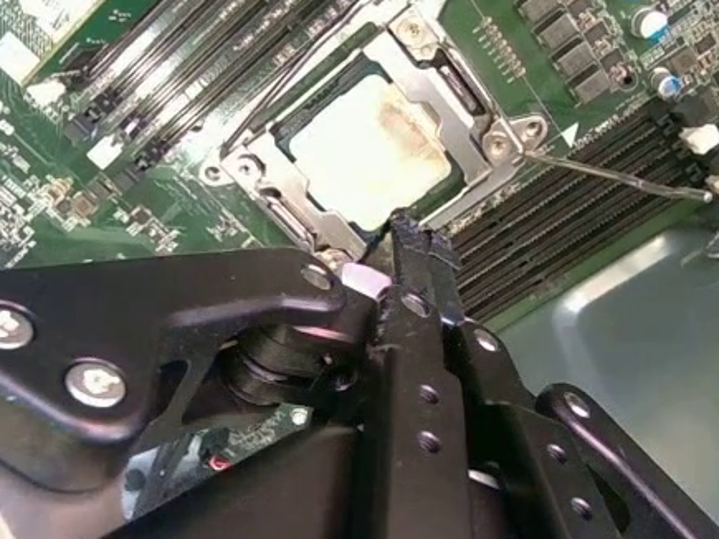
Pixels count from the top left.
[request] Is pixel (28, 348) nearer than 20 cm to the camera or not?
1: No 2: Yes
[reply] 2
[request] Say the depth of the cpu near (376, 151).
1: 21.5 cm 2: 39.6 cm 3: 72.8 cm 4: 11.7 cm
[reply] 1
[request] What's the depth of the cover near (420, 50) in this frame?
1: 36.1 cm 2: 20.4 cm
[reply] 2
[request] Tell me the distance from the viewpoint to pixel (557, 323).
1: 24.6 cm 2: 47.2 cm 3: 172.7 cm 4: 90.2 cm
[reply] 1
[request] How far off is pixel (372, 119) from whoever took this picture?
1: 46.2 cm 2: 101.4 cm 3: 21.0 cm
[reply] 3
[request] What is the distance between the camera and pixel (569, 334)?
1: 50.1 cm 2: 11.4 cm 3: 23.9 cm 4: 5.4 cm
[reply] 3
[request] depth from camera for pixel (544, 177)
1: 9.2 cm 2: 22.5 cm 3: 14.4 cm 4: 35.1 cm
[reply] 2
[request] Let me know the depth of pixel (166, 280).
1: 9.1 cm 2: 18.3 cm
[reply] 1
